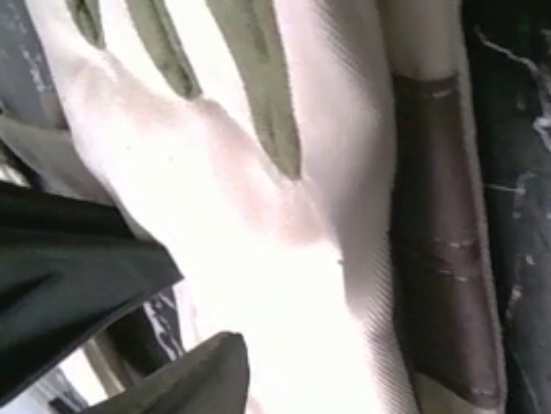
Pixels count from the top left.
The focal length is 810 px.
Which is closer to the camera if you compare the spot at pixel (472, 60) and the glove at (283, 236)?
spot at pixel (472, 60)
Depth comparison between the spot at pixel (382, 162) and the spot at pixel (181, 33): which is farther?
spot at pixel (181, 33)
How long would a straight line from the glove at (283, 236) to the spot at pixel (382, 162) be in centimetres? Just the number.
3.4
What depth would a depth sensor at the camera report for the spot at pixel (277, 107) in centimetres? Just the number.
14.2
